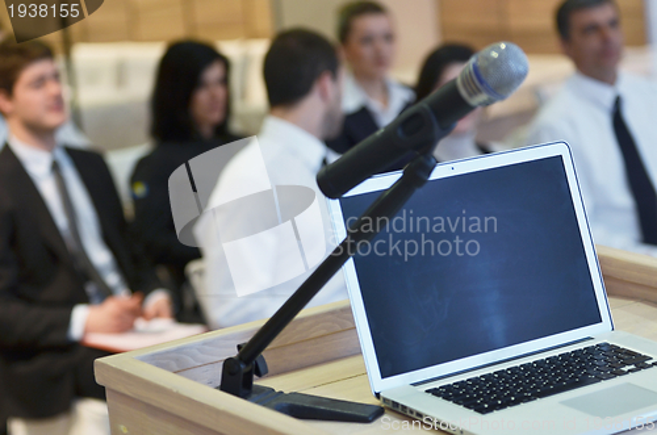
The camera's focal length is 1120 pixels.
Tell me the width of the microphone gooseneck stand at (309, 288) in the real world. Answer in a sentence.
I'd estimate 0.145 meters.
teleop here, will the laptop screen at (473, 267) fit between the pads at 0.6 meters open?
Yep
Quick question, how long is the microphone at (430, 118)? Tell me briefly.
About 0.211 meters.
